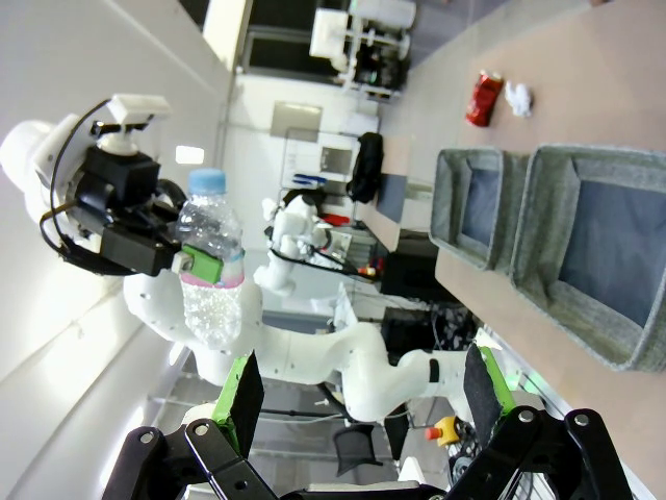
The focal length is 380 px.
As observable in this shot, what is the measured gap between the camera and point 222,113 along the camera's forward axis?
476.2 centimetres

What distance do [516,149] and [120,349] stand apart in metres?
3.029

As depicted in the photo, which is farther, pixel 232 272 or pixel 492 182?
pixel 492 182

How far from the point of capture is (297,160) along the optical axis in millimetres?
5340

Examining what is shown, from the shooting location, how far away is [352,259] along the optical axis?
233.0 centimetres

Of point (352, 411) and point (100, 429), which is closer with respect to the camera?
point (352, 411)

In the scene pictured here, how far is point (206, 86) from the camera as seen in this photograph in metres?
4.005

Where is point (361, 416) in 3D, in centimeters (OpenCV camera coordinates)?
(6.5, 32.5, 75.9)

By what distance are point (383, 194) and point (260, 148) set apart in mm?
3538

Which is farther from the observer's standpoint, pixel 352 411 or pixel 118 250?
pixel 352 411

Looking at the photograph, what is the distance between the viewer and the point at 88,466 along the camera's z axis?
2.077 metres

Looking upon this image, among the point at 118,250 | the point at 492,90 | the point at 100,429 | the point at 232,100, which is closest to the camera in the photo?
the point at 118,250

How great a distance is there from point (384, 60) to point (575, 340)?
4875 millimetres

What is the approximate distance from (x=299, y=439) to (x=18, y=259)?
283.7 cm

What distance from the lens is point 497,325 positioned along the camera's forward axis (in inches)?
26.92

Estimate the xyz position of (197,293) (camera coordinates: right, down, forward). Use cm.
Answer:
(-11.8, 2.8, 32.5)

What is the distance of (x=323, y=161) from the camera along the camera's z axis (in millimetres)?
5387

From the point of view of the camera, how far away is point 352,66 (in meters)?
4.413

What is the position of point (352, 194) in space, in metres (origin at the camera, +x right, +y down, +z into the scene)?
(0.136, -0.420, 2.367)

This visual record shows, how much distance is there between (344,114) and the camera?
515.6cm

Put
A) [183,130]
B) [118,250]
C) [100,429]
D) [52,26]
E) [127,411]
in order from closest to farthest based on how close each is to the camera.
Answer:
[118,250] → [52,26] → [100,429] → [127,411] → [183,130]

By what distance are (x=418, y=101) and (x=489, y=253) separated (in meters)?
3.774

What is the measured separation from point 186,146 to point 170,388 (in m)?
2.618
